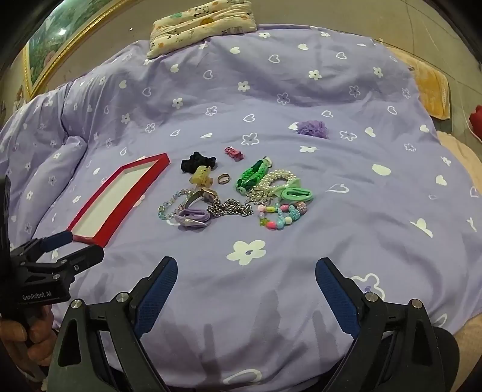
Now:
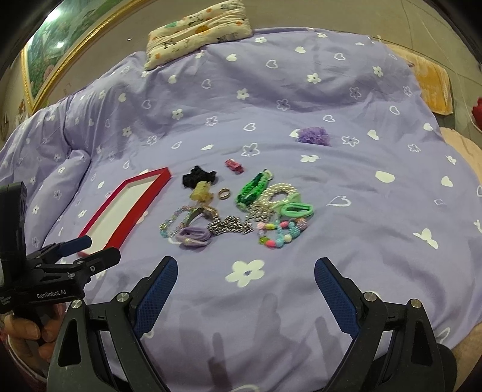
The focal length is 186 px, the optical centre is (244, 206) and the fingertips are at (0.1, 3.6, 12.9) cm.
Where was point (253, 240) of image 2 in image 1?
[254, 222]
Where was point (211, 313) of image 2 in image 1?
[212, 292]
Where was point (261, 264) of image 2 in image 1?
[263, 244]
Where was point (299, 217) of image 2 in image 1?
[299, 201]
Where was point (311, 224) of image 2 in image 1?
[310, 208]
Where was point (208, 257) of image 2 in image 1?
[208, 237]
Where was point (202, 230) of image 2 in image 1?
[202, 211]
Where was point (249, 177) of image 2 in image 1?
[249, 163]
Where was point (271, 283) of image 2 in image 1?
[273, 262]
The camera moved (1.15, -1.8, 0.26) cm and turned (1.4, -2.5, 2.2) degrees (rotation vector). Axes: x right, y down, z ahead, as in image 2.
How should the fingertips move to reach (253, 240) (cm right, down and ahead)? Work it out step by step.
Match in image 1: (254, 222)
Lens distortion: small
Without the rotation = (254, 222) rotated by (-1.4, 2.5, -2.2) degrees = (263, 226)
Parallax in y = 226 − 240 = -14 px
Pixels from centre = 226 − 206 = 20 px
Depth = (focal length × move down − pixels from centre × move ahead) ÷ parallax = (186 × (-1.8) − 20 × 0.26) ÷ (-14) = (-334.8 − 5.2) ÷ (-14) = -340 ÷ (-14) = 24.3 cm
Right of the camera = (x − centre x) × depth ÷ focal length = (253 − 244) × 24.3 ÷ 186 = 1.2 cm
Down from the camera = (y − centre y) × depth ÷ focal length = (240 − 206) × 24.3 ÷ 186 = 4.4 cm
From the fingertips = (right, down, depth) − fingertips = (1.2, 4.4, 24.3) − (0.1, 3.6, 12.9) = (1.1, 0.8, 11.4) cm
If I closed now, would that point be between the fingertips? no
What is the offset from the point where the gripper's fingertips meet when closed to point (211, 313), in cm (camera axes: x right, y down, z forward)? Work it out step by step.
Match in image 1: (212, 292)
Lens distortion: too large to triangulate
Estimated depth ≈ 16.2 cm
Right of the camera ≈ -3.3 cm
Down from the camera ≈ 10.7 cm
From the fingertips = (right, down, depth) − fingertips = (-3.3, 10.7, 16.2) − (0.1, 3.6, 12.9) = (-3.4, 7.1, 3.3) cm
If I closed now, would that point be between the fingertips? no
